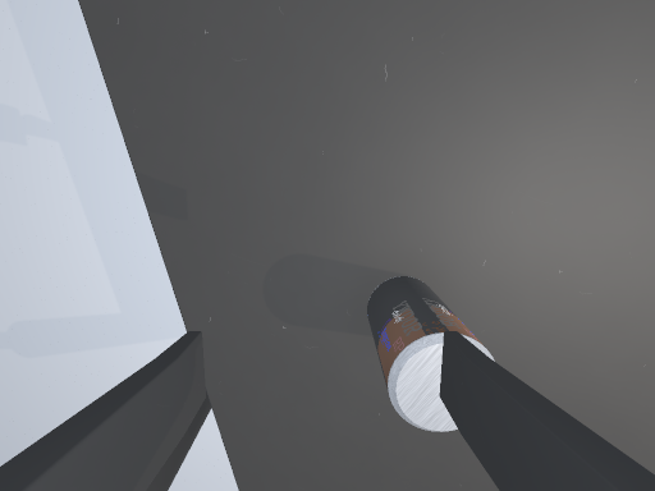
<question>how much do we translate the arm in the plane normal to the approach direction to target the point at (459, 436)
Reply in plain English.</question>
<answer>You point straight at the point at (459, 436) after moving 14.2 centimetres right and 19.5 centimetres down.</answer>
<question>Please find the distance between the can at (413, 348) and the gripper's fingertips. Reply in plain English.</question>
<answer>The can at (413, 348) lies roughly 9.6 centimetres from the fingertips.</answer>
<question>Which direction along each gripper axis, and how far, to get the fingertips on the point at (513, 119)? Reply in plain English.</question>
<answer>Your fingertips get to the point at (513, 119) if you move the hand 16.2 centimetres right, 11.8 centimetres up and 18.7 centimetres forward.</answer>
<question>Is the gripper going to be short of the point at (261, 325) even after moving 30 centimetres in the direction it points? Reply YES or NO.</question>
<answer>NO</answer>
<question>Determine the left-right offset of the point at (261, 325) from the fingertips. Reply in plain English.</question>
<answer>The left/right gap between the gripper fingers and the point at (261, 325) measures 6.1 centimetres left.</answer>
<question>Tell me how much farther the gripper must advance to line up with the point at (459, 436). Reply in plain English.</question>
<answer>Measured along the approach axis, the fingertips are short of the point at (459, 436) by 19.7 centimetres.</answer>
